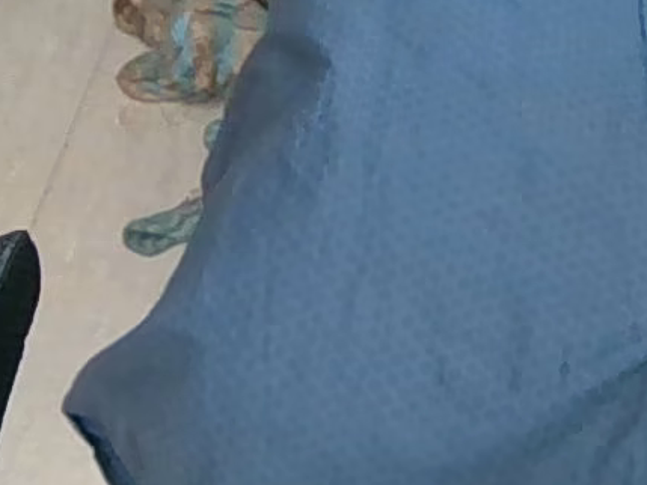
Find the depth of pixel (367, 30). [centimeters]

46.3cm, roughly.

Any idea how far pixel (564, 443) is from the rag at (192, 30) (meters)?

Estimated: 0.867m.

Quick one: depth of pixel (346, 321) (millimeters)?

406mm or so.

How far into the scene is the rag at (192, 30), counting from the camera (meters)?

Close to 1.158m.

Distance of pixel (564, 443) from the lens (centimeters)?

Roughly 39.6cm from the viewpoint.

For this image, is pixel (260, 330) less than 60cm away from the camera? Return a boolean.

True

